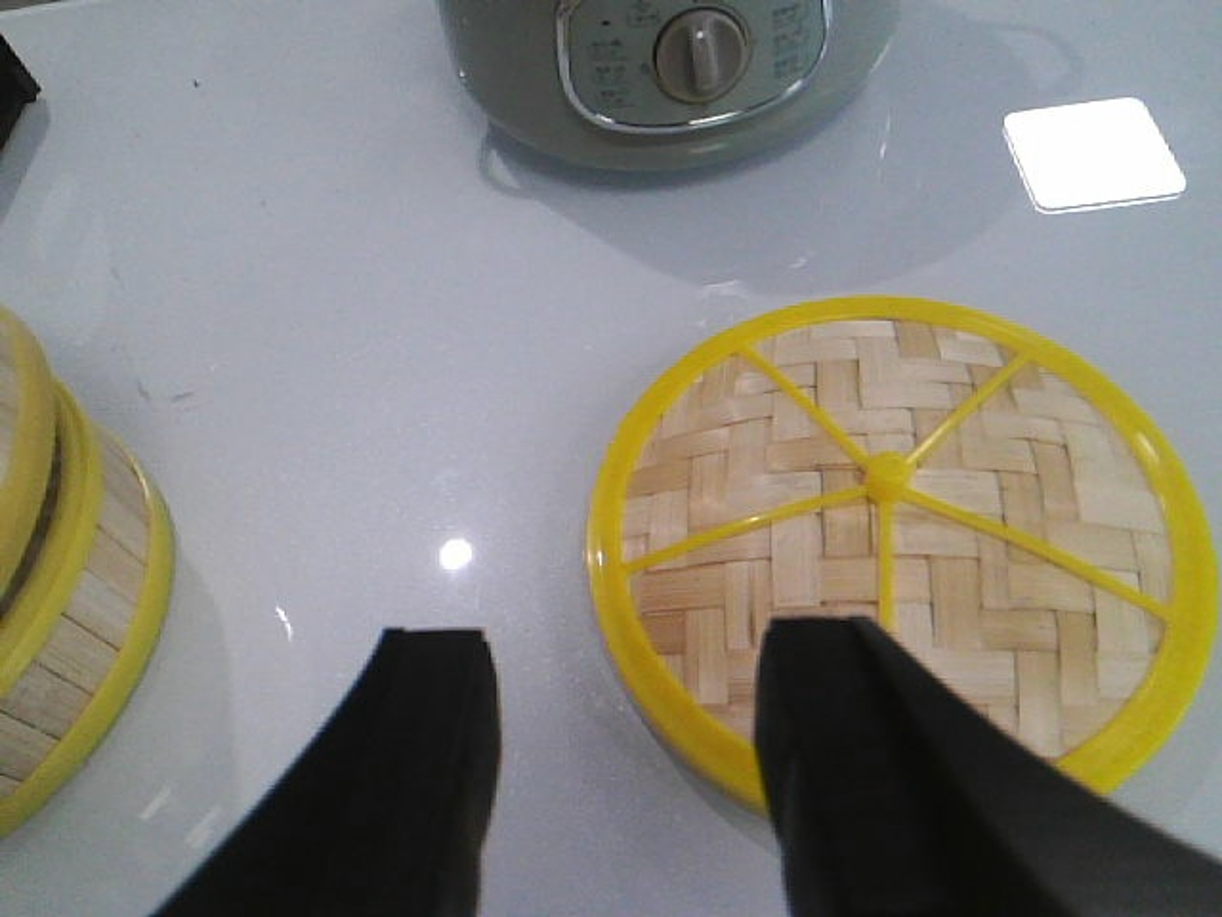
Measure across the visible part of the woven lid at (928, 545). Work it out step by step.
Real span: about 21.5 cm
Edges: (589, 560), (1207, 533)
Apparent span = sqrt((1207 - 589)^2 + (560 - 533)^2) = 619 px
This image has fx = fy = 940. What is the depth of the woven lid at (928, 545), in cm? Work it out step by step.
Depth = focal length * real span / apparent span = 940 * 21.5 / 619 = 32.6 cm
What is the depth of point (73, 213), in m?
0.549
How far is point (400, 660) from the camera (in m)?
0.095
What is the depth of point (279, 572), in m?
0.391
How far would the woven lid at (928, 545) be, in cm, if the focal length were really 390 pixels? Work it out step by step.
Depth = focal length * real span / apparent span = 390 * 21.5 / 619 = 13.5 cm
